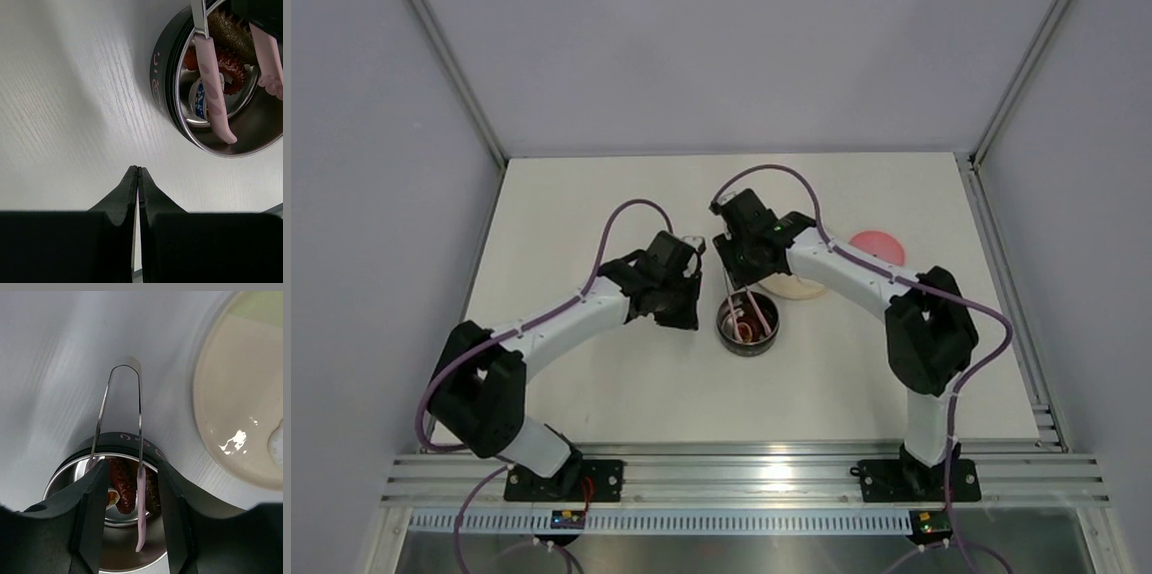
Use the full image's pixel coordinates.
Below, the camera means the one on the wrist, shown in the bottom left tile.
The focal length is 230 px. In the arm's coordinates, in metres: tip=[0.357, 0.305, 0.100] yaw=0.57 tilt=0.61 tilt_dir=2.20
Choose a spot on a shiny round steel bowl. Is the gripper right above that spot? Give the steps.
Shiny round steel bowl: pixel (121, 436)
Spot straight below the gripper: (135, 448)
Error right in the image ~ -0.013 m
Error up in the image ~ 0.001 m
Image right, in the arm's axes = (cos(yaw), sin(yaw)) = (cos(0.57), sin(0.57)) = (0.842, 0.540)
Image up, in the arm's axes = (-sin(yaw), cos(yaw)) = (-0.540, 0.842)
Move = error right * image right + error up * image up = -0.013 * (0.842, 0.540) + 0.001 * (-0.540, 0.842) = (-0.011, -0.006) m
Goal = tip + move = (0.357, 0.305) + (-0.011, -0.006) = (0.346, 0.299) m
Length of the move = sqrt((-0.011)**2 + (-0.006)**2) = 0.013 m
Lined up (within 0.02 m)? 0.013 < 0.02, so yes
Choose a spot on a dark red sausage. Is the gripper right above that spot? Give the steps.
Dark red sausage: pixel (124, 485)
Spot straight below the gripper: (135, 448)
Error right in the image ~ -0.012 m
Error up in the image ~ -0.046 m
Image right, in the arm's axes = (cos(yaw), sin(yaw)) = (cos(0.57), sin(0.57)) = (0.842, 0.540)
Image up, in the arm's axes = (-sin(yaw), cos(yaw)) = (-0.540, 0.842)
Move = error right * image right + error up * image up = -0.012 * (0.842, 0.540) + (-0.046) * (-0.540, 0.842) = (0.015, -0.045) m
Goal = tip + move = (0.357, 0.305) + (0.015, -0.045) = (0.372, 0.260) m
Length of the move = sqrt(0.015**2 + (-0.045)**2) = 0.047 m
Lined up (within 0.02 m)? 0.047 >= 0.02, so no
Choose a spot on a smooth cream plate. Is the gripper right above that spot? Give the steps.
Smooth cream plate: pixel (227, 397)
Spot straight below the gripper: (135, 448)
Error right in the image ~ 0.084 m
Error up in the image ~ 0.035 m
Image right, in the arm's axes = (cos(yaw), sin(yaw)) = (cos(0.57), sin(0.57)) = (0.842, 0.540)
Image up, in the arm's axes = (-sin(yaw), cos(yaw)) = (-0.540, 0.842)
Move = error right * image right + error up * image up = 0.084 * (0.842, 0.540) + 0.035 * (-0.540, 0.842) = (0.052, 0.075) m
Goal = tip + move = (0.357, 0.305) + (0.052, 0.075) = (0.409, 0.380) m
Length of the move = sqrt(0.052**2 + 0.075**2) = 0.091 m
Lined up (within 0.02 m)? 0.091 >= 0.02, so no
